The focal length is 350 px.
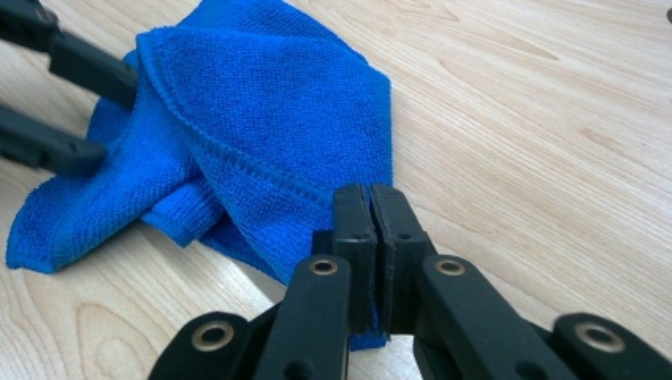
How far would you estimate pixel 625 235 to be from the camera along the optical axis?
0.150 metres

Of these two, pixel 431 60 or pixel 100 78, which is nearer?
pixel 100 78

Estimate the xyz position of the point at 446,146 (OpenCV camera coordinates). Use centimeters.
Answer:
(5.8, -2.3, 18.1)

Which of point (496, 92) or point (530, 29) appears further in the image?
point (530, 29)

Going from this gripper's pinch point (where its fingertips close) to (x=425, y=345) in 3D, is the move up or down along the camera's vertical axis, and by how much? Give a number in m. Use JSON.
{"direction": "down", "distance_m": 0.025}

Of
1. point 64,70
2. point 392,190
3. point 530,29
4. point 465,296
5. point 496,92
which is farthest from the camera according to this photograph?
point 530,29

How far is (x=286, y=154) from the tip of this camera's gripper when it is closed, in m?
0.046

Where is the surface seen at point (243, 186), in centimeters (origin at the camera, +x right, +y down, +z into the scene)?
(-3.2, -0.1, 11.9)

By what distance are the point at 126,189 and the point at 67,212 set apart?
0.107 feet

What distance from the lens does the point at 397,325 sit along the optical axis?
0.078 metres

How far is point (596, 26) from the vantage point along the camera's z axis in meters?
0.239

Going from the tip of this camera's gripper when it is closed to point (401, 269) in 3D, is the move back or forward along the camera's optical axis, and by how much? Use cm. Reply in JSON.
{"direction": "back", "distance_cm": 3.6}

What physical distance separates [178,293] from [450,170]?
13.7cm

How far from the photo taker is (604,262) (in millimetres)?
144

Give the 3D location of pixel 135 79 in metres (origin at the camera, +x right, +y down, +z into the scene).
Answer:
(-0.098, -0.054, 0.167)

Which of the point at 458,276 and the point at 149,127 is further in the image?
the point at 149,127

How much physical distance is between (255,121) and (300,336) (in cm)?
10.8

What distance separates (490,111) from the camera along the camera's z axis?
195 mm

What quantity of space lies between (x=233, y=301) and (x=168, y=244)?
0.138ft

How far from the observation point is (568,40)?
0.758 feet

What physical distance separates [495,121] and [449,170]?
0.046 metres

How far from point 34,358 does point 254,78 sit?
0.138 meters

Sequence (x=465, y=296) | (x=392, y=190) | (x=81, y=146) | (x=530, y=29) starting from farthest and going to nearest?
(x=530, y=29), (x=81, y=146), (x=392, y=190), (x=465, y=296)

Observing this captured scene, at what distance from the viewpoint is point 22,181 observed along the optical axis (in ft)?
0.577

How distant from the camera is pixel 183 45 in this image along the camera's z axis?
0.440 feet

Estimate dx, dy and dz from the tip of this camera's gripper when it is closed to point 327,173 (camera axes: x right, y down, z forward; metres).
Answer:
(-0.012, -0.013, 0.032)

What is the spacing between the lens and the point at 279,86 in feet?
0.523
